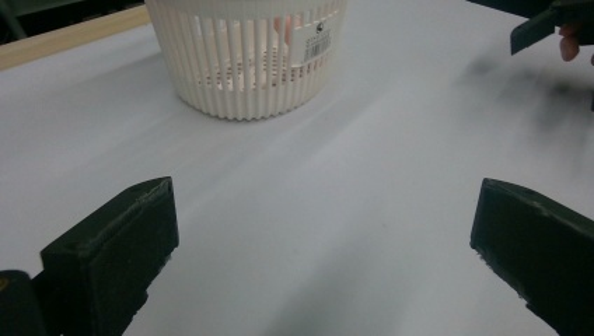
How far away from the viewer does point (335, 165) sit? Report lengths in cm. Roughly is fine. Approximately 22 centimeters
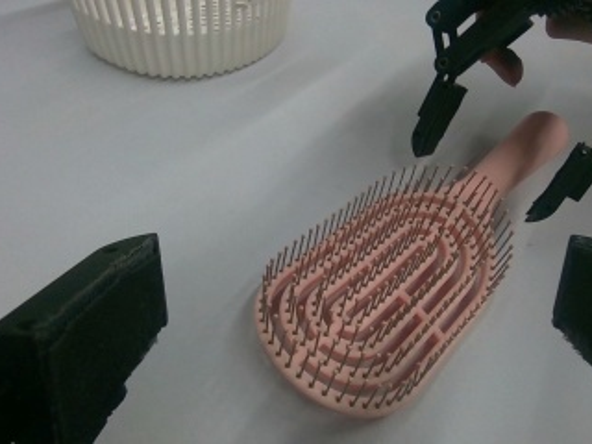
How far away from the viewer does point (274, 415) sit? Report lengths in cm. Roughly is fine. Approximately 14 centimeters
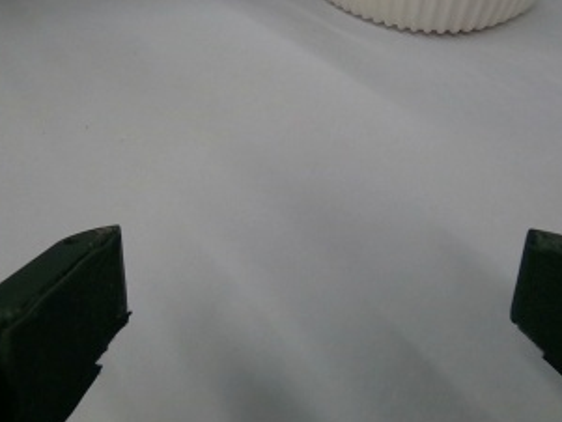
How far away from the viewer does point (152, 62) sit? Report lengths in cm. Roughly is fine. Approximately 23 centimeters
